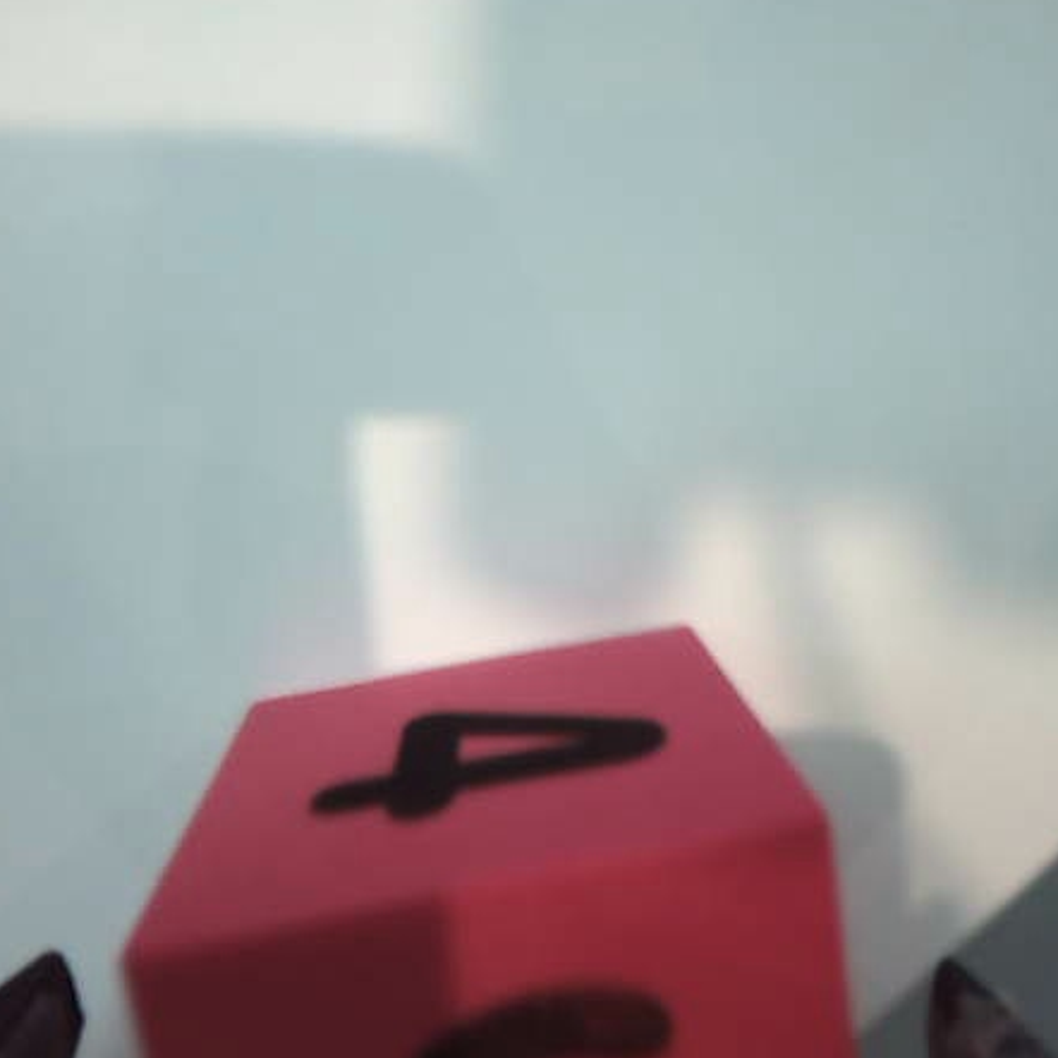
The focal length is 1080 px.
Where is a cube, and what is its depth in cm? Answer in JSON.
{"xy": [501, 906], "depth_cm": 7.8}
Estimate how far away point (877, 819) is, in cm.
13.7
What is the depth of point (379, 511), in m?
0.12
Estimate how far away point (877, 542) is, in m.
0.13
